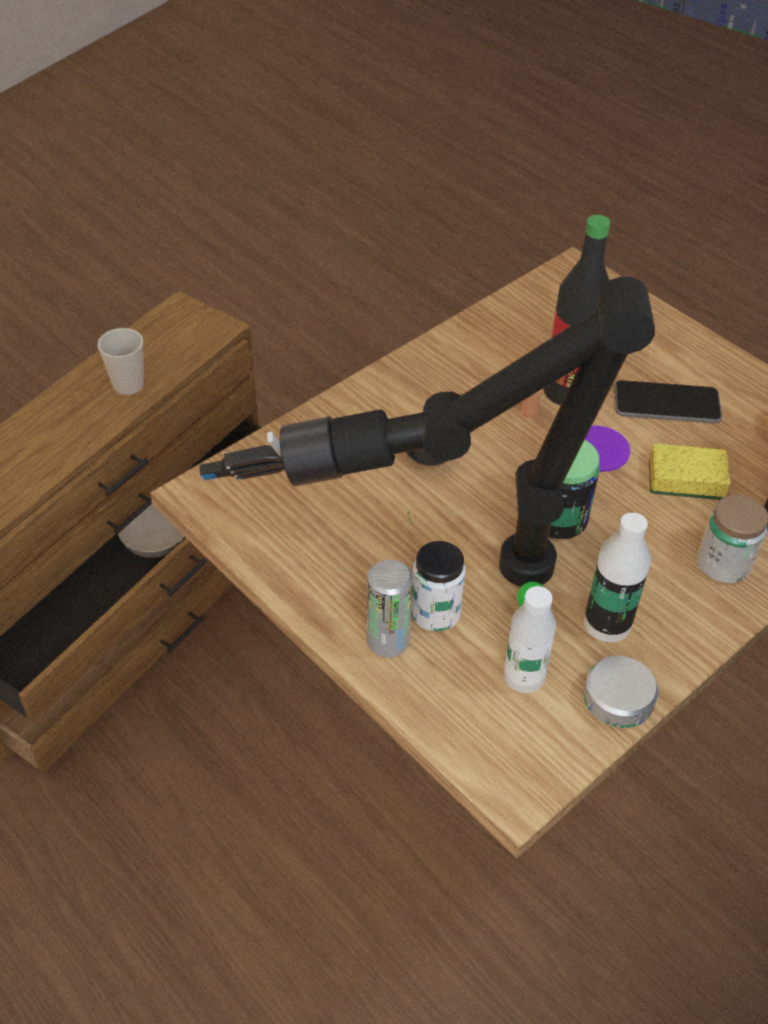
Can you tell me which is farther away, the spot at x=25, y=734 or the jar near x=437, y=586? the spot at x=25, y=734
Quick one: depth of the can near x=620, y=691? approx. 139 centimeters
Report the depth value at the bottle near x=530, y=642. approx. 135 centimeters
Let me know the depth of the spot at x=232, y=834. approx. 229 centimeters
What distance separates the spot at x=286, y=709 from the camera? approx. 248 centimeters
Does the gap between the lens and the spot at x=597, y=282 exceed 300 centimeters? no
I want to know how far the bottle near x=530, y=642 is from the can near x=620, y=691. approx. 13 centimeters
